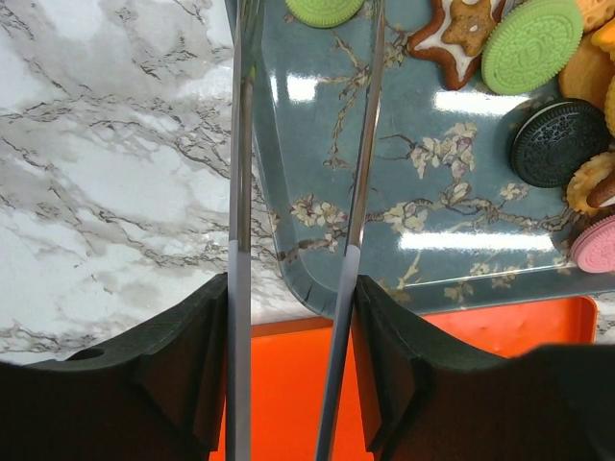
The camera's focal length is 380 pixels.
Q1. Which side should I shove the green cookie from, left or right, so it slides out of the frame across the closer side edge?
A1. left

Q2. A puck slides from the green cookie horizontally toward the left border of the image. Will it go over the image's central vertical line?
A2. yes

